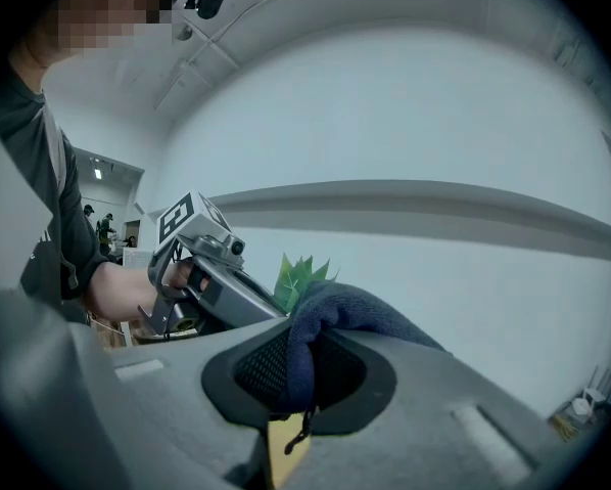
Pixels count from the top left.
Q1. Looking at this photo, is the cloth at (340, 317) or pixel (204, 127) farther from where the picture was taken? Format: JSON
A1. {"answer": "pixel (204, 127)"}

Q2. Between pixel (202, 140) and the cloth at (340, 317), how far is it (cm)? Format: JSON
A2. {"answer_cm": 154.7}

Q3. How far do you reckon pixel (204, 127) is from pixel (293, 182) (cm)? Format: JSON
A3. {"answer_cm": 125.3}

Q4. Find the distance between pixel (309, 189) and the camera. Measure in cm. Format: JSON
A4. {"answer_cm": 61.6}

